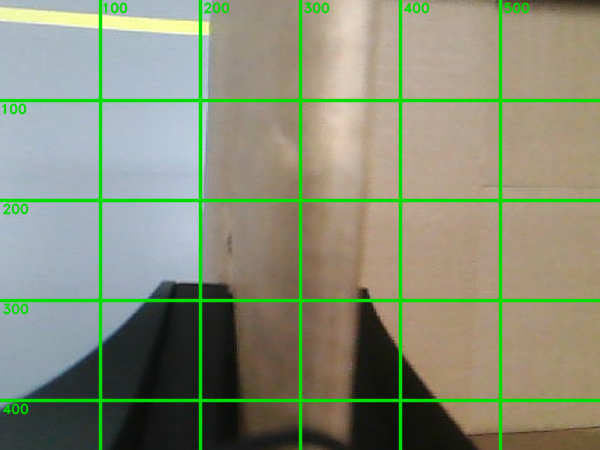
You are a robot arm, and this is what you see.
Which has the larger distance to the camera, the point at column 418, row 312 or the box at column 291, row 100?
The point at column 418, row 312
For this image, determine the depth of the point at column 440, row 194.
12.7 inches
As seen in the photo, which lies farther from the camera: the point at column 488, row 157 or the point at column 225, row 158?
The point at column 488, row 157
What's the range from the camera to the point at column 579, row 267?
13.7 inches
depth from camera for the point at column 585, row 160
13.8 inches
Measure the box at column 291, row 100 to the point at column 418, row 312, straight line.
10.7 inches
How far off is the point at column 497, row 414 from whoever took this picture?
13.8 inches
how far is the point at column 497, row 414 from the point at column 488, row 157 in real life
5.3 inches
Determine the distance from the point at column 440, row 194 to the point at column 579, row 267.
3.5 inches
